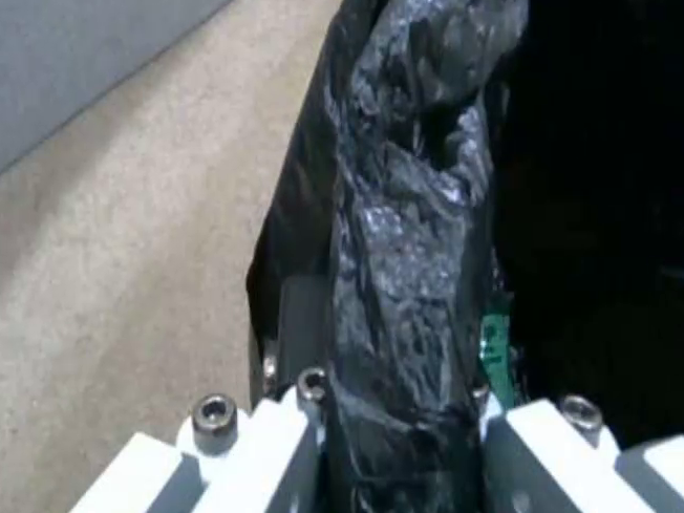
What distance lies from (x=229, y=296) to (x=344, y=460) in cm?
42.3

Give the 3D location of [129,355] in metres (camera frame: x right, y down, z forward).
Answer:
(-0.195, 0.068, 0.458)

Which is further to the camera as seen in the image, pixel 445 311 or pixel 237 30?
pixel 237 30

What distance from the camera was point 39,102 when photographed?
1.717ft

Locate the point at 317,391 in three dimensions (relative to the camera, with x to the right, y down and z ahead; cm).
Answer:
(-0.5, 2.0, 10.1)

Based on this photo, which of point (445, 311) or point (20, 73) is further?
point (20, 73)

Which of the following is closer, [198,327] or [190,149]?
[198,327]

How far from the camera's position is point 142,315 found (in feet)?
1.566

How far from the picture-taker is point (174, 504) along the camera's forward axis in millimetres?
79

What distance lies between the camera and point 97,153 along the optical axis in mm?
557

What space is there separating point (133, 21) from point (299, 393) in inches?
22.70

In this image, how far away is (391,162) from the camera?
0.341 feet

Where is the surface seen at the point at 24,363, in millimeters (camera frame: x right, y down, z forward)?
(-285, 72, 441)

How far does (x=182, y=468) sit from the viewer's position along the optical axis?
8.1 cm

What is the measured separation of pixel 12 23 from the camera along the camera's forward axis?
1.507 feet

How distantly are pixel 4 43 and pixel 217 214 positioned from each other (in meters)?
0.232

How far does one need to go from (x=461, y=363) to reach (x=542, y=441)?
16 mm

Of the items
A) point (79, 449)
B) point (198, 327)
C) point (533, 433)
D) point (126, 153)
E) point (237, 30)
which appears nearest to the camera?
point (533, 433)

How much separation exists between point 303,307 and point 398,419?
1.54 inches

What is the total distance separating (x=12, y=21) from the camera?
458 millimetres

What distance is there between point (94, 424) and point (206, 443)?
392 millimetres

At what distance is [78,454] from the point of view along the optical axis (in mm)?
412

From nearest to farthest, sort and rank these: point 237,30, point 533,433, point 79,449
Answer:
point 533,433, point 79,449, point 237,30
